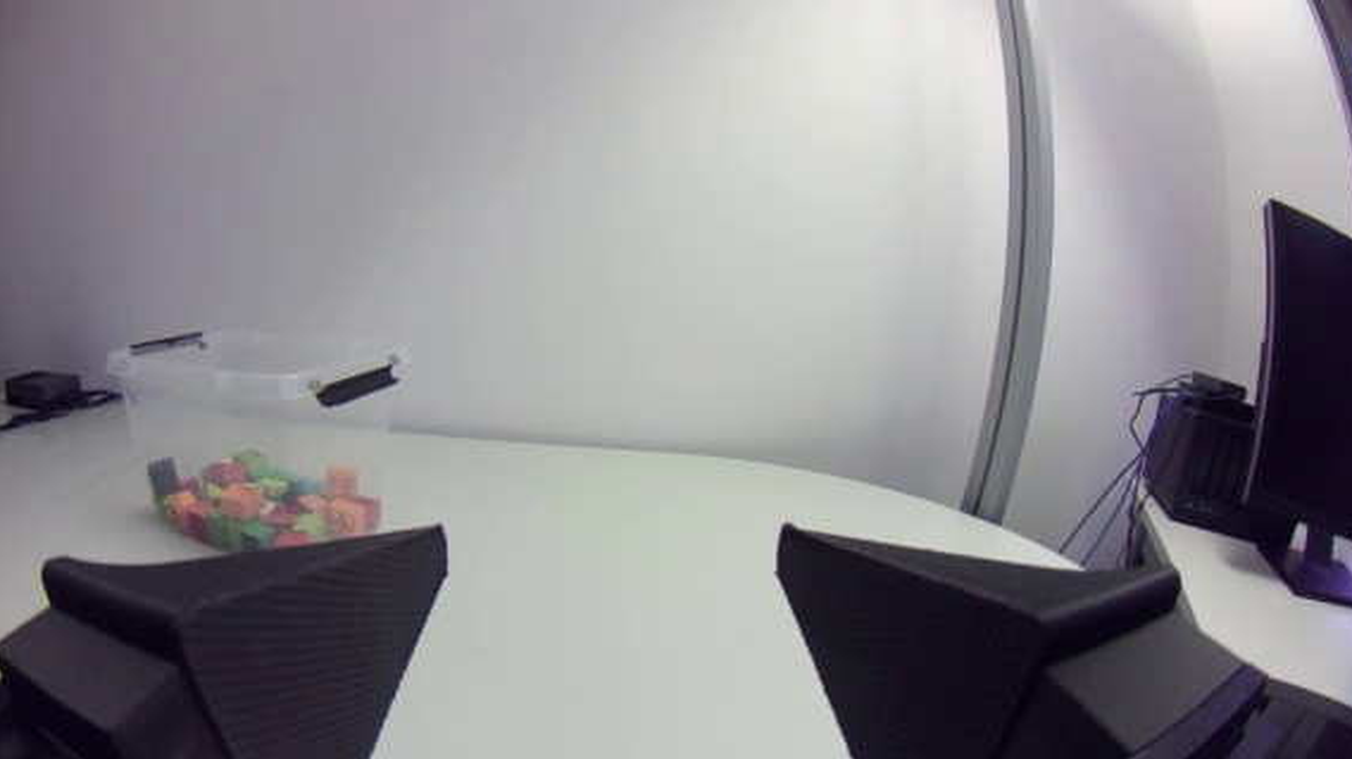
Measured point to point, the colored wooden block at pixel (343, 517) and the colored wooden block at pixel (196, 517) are sixteen centimetres apart.
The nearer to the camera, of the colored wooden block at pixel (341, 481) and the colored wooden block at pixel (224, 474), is the colored wooden block at pixel (224, 474).
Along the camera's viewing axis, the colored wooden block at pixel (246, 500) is thirty-six centimetres out.
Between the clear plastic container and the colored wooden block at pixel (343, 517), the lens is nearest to the clear plastic container.
